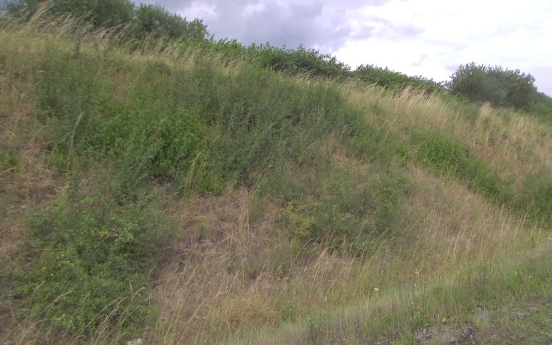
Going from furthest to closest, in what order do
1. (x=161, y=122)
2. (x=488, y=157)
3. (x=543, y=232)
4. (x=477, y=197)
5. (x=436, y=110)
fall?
(x=436, y=110) > (x=488, y=157) > (x=477, y=197) > (x=543, y=232) > (x=161, y=122)

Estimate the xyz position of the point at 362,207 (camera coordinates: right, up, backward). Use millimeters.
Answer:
(1670, -639, -8772)

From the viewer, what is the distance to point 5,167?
6.39 m

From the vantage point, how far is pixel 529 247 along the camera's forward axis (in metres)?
9.07

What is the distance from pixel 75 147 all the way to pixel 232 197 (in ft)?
8.18

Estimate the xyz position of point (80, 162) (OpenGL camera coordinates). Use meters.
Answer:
(-2.94, 0.15, -7.20)

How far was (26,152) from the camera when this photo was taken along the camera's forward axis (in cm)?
676

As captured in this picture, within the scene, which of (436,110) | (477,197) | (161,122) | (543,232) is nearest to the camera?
(161,122)

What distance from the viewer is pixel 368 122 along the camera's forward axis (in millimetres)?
13637

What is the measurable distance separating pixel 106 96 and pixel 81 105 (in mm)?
1070

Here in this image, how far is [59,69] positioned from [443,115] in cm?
1478

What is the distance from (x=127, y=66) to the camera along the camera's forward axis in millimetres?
10385

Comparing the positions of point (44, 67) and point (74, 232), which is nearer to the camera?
point (74, 232)

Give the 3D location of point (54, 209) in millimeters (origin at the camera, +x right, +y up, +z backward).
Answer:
(-2850, -459, -6188)

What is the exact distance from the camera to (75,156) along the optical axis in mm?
6357

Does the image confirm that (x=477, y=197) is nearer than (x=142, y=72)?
No

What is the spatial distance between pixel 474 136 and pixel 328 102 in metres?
8.08

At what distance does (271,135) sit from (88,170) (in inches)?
149

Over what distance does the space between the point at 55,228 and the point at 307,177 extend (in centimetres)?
483

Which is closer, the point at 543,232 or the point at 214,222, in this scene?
the point at 214,222

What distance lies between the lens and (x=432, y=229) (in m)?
9.55

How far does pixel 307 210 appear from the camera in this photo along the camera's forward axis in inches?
319

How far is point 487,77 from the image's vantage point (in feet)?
149
